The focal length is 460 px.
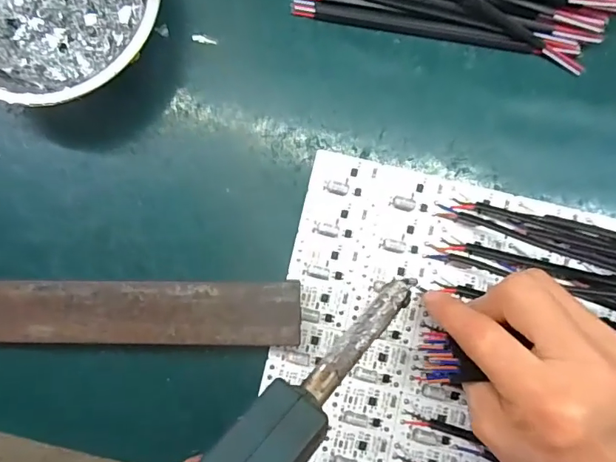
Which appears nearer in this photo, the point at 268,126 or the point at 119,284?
the point at 119,284

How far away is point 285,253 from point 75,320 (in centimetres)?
12.4

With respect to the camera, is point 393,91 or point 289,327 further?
point 393,91

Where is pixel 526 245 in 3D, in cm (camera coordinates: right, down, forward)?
(12.7, 0.8, 28.2)

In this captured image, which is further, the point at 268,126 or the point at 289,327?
the point at 268,126

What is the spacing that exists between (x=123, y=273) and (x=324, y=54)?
182 mm

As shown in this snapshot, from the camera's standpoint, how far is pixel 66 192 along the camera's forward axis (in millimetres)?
269

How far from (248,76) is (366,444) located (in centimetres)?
22.9

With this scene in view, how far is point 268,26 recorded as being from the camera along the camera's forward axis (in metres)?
0.283

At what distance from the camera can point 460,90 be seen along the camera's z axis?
288mm

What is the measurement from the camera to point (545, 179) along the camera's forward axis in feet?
0.968

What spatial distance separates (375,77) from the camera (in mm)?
284

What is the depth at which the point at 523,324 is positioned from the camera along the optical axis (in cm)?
21.7

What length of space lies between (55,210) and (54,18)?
115mm

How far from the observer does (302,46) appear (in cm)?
28.4

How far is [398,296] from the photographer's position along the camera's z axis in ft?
0.773

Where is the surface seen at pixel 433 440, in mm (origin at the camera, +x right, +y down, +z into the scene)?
(70, 119, 273)

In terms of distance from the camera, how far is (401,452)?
0.273m

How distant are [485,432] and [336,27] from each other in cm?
23.9

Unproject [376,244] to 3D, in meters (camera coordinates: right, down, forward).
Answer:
(0.039, 0.008, 0.278)

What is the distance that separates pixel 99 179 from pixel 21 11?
0.368 ft
